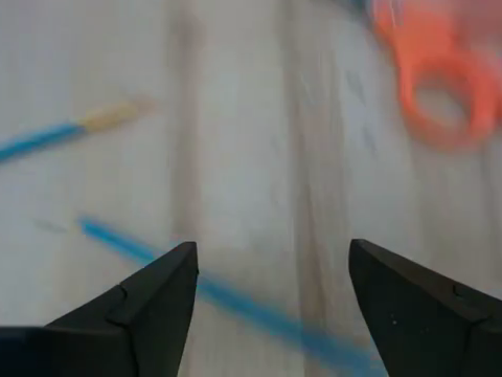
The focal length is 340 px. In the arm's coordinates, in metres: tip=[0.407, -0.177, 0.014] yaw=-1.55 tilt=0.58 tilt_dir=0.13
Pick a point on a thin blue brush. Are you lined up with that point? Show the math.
Thin blue brush: pixel (346, 357)
Where the gripper would land: (270, 254)
Gap right in the image ≈ 0.026 m
Gap up in the image ≈ -0.037 m
Image right, in the arm's axes = (cos(yaw), sin(yaw)) = (cos(-1.55), sin(-1.55)) = (0.021, -1.000)
Image up, in the arm's axes = (-sin(yaw), cos(yaw)) = (1.000, 0.021)
Move = gap right × image right + gap up × image up = 0.026 × (0.021, -1.000) + (-0.037) × (1.000, 0.021) = (-0.036, -0.027) m
Target = tip + move = (0.407, -0.177) + (-0.036, -0.027) = (0.371, -0.204) m
Distance to move = √((-0.036)² + (-0.027)²) = 0.045 m
Lined up (within 0.02 m)? 0.045 ≥ 0.02, so no
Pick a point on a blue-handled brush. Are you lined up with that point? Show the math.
Blue-handled brush: pixel (107, 118)
Where the gripper would land: (270, 254)
Gap right in the image ≈ -0.072 m
Gap up in the image ≈ 0.062 m
Image right, in the arm's axes = (cos(yaw), sin(yaw)) = (cos(-1.55), sin(-1.55)) = (0.021, -1.000)
Image up, in the arm's axes = (-sin(yaw), cos(yaw)) = (1.000, 0.021)
Move = gap right × image right + gap up × image up = -0.072 × (0.021, -1.000) + 0.062 × (1.000, 0.021) = (0.060, 0.073) m
Target = tip + move = (0.407, -0.177) + (0.060, 0.073) = (0.467, -0.104) m
Distance to move = √(0.060² + 0.073²) = 0.094 m
Lined up (within 0.02 m)? 0.094 ≥ 0.02, so no
